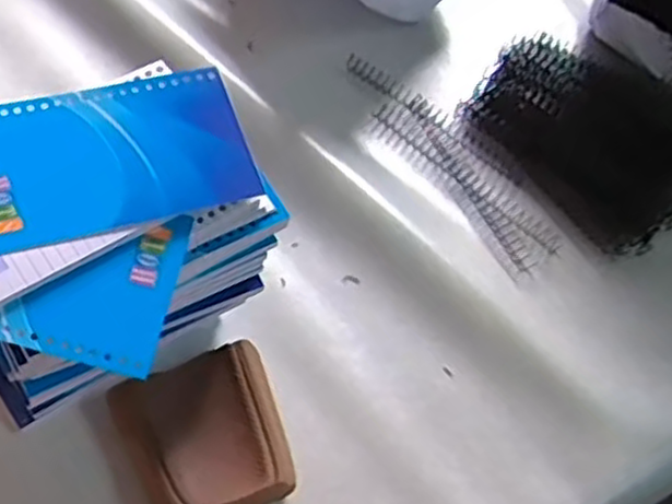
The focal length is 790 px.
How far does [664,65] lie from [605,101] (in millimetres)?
45

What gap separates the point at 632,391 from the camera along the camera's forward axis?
1.684 feet

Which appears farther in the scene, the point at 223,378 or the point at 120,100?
the point at 223,378

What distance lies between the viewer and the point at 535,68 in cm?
59.7

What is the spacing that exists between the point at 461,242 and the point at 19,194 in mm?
298

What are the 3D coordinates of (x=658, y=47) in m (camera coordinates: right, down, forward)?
(0.221, -0.140, 0.598)

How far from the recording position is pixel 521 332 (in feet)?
1.68

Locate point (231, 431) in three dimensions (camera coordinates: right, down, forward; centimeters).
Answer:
(-5.8, 10.0, 42.9)

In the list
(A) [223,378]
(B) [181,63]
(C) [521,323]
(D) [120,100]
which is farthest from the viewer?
(B) [181,63]

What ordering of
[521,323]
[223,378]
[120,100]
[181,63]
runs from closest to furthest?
1. [120,100]
2. [223,378]
3. [521,323]
4. [181,63]

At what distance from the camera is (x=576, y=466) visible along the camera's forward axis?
0.48 m

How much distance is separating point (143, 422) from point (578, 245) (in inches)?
12.24

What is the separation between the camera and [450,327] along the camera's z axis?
506 millimetres

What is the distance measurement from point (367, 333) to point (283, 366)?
0.188 feet

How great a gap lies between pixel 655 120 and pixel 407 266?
220 mm

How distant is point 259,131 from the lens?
0.55 metres

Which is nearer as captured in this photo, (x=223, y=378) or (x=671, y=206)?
(x=223, y=378)

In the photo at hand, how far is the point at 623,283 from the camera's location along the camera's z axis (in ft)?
1.79

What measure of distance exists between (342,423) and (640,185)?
273 millimetres

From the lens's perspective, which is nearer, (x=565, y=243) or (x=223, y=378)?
(x=223, y=378)

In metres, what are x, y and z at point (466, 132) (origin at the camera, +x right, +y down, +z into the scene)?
(0.088, -0.082, 0.576)

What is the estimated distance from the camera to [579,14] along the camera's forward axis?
67.6cm

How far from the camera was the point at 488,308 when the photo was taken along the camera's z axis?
513mm
